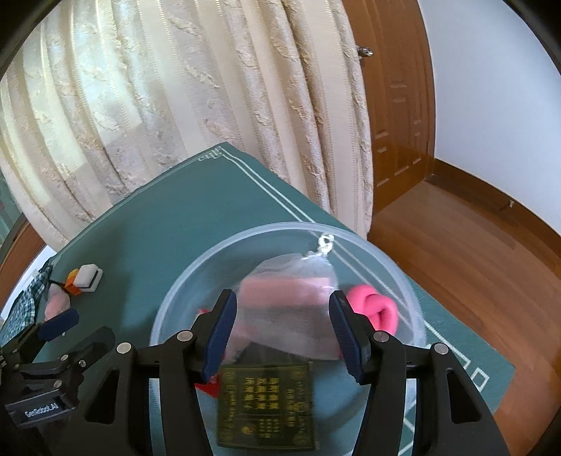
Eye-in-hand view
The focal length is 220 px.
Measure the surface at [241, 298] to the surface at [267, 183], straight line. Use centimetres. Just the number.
23.6

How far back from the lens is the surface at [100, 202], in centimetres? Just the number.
48.9

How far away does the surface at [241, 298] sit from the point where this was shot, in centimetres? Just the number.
17.5

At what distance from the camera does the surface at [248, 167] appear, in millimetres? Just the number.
419

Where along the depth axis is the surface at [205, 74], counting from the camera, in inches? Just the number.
18.0

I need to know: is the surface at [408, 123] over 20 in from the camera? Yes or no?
yes

